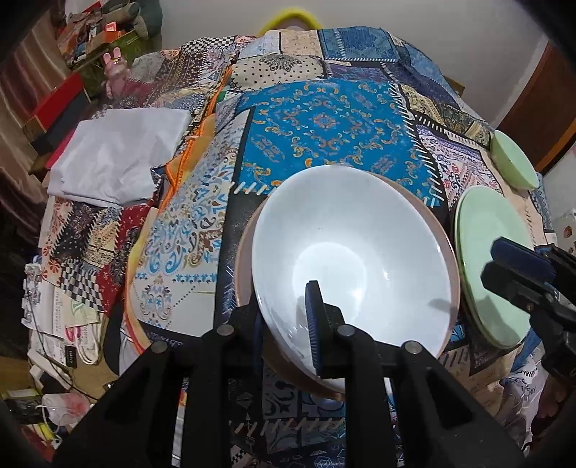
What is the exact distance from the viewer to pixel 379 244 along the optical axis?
0.152m

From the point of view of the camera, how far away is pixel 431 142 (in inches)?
9.68

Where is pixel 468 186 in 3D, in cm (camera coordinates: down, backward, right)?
(-6.2, -21.5, 23.7)

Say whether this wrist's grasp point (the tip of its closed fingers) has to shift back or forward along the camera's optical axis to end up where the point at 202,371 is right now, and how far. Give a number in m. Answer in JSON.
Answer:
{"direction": "back", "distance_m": 0.076}

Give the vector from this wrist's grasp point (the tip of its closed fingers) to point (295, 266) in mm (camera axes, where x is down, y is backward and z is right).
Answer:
(-14, -5, 4)

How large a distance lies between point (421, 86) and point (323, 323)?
624 millimetres

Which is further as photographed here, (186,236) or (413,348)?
(186,236)

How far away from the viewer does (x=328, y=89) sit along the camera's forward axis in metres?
0.285

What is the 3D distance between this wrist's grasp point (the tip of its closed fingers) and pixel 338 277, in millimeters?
35

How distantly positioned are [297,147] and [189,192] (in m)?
0.126

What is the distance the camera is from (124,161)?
1.316 feet

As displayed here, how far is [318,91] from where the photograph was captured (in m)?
0.283

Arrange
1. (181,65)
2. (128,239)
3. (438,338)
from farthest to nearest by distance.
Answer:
(181,65)
(128,239)
(438,338)

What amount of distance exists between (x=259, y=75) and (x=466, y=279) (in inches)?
22.00

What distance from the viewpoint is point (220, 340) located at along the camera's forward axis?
7.1 centimetres

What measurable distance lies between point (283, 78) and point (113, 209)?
0.481 m

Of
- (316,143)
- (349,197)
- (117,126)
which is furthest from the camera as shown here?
(117,126)

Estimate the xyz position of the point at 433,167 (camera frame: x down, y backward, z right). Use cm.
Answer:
(-8.0, -21.7, 17.5)

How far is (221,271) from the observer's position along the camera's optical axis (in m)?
0.160

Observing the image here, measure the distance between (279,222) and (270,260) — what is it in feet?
0.075

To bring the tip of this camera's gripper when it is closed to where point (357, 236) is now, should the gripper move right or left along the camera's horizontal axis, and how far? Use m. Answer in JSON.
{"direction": "right", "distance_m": 0.049}

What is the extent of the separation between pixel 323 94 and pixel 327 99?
1.3cm

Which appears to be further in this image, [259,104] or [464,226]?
[259,104]

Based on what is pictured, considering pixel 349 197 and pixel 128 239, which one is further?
pixel 128 239

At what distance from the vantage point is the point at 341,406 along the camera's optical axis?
0.421 ft

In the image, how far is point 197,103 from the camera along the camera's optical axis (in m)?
0.487

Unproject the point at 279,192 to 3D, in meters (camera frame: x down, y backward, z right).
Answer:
(-0.023, -0.124, -0.005)
